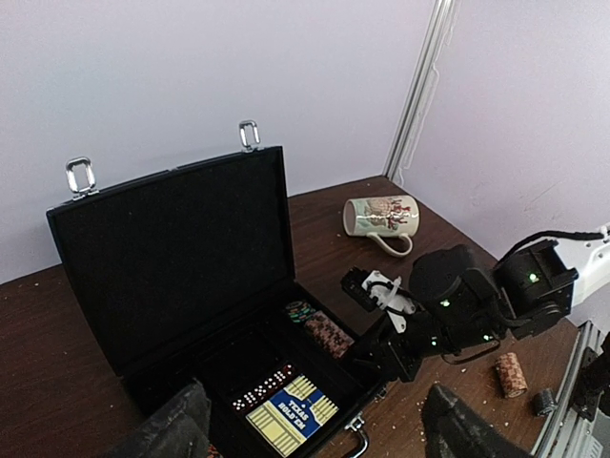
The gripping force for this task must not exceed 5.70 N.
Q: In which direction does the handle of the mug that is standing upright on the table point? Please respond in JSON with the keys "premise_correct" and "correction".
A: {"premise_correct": false, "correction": "The mug is not standing upright; it is lying on its side, with its handle toward the camera."}
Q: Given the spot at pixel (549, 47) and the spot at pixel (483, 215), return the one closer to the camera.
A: The spot at pixel (549, 47)
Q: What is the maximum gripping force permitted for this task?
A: The maximum permitted gripping force is 5.70 N.
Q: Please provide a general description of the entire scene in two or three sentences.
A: An open black case holding poker chips, red dice and a Texas Hold 'Em card box rests on a dark wooden table. A robotic arm with a black gripper reaches in from the right, near the case, while a decorated mug lies on its side behind it. A few more chips are on the table at the right, and plain pale walls form the background.
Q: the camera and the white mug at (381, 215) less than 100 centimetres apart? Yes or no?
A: Yes
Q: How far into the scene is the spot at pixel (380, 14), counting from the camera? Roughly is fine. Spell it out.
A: Fifty-eight centimetres
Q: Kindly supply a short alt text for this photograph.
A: A robotic arm reaches toward an open poker set on a dark wooden table.
